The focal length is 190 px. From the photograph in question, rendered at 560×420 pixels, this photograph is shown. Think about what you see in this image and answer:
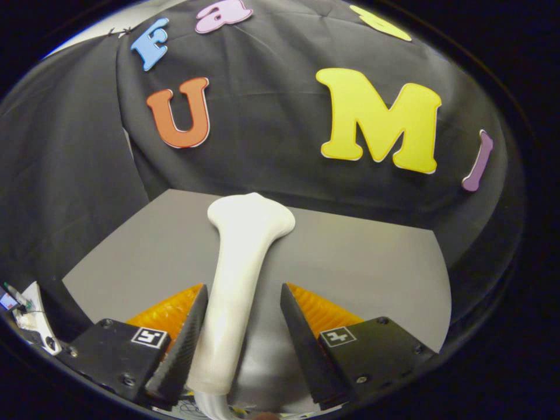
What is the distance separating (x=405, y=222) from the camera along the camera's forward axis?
538 mm

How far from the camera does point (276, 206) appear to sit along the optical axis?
265mm

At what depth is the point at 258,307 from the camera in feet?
0.523

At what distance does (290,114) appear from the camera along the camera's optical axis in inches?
16.98

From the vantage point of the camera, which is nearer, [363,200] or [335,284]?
[335,284]

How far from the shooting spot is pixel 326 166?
50.9cm

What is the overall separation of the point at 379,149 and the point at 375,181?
10.8 cm

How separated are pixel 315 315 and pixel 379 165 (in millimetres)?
497

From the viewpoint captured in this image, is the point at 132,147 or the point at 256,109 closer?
the point at 256,109

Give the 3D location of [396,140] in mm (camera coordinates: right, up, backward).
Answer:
(324, 208, -395)

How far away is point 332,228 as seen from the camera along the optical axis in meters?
0.285

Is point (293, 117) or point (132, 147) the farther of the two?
point (132, 147)

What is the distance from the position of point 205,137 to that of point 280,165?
0.252 meters

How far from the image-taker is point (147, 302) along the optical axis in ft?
0.457

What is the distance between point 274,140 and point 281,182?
14.9cm

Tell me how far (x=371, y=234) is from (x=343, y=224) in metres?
0.051

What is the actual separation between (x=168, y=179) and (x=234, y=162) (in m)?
0.281

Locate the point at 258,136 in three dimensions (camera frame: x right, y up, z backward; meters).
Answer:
(-0.054, 0.236, -0.485)

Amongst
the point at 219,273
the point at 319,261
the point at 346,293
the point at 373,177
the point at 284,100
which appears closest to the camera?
the point at 219,273

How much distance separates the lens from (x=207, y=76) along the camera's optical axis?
37.0 cm

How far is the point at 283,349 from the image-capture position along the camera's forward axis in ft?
0.388

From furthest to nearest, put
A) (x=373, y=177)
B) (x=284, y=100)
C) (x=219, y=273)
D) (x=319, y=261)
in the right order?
(x=373, y=177), (x=284, y=100), (x=319, y=261), (x=219, y=273)

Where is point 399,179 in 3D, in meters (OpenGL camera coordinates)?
(0.360, 0.102, -0.463)
